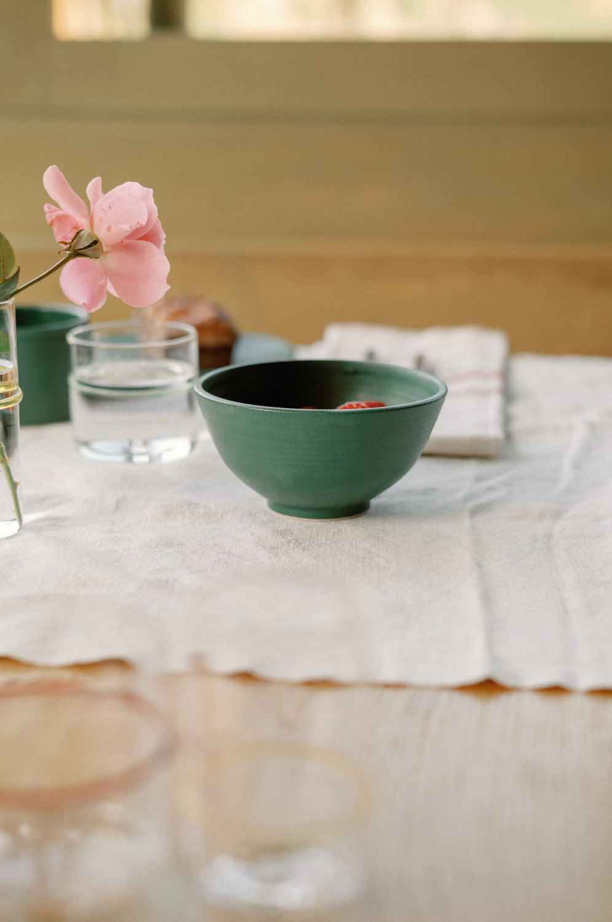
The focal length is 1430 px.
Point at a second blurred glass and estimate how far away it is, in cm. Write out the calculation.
Position in the image: (134, 391)
Edges: (123, 323), (147, 461)
Span in the image = √((147 - 123)² + (461 - 323)²) = 140 px
True span ≈ 9.5 cm
Distance from the camera = focal length · true span / span in the image = 1430 · 9.5 / 140 = 97.0 cm
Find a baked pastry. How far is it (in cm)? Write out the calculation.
Position in the image: (203, 323)
Edges: (161, 300), (231, 348)
Span in the image = √((231 - 161)² + (348 - 300)²) = 85 px
True span ≈ 6.7 cm
Distance from the camera = focal length · true span / span in the image = 1430 · 6.7 / 85 = 112.7 cm
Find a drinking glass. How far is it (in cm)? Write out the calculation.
Position in the image: (282, 831)
Edges: (273, 918), (289, 742)
Span in the image = √((289 - 273)² + (918 - 742)²) = 177 px
True span ≈ 6.3 cm
Distance from the camera = focal length · true span / span in the image = 1430 · 6.3 / 177 = 50.9 cm
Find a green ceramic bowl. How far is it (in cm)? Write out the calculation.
Position in the image: (321, 435)
Edges: (208, 428), (429, 431)
Span in the image = √((429 - 208)² + (431 - 428)²) = 221 px
True span ≈ 12.8 cm
Distance from the camera = focal length · true span / span in the image = 1430 · 12.8 / 221 = 82.8 cm
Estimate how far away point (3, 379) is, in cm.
80.8
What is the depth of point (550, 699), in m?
0.665
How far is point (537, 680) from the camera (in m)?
0.676
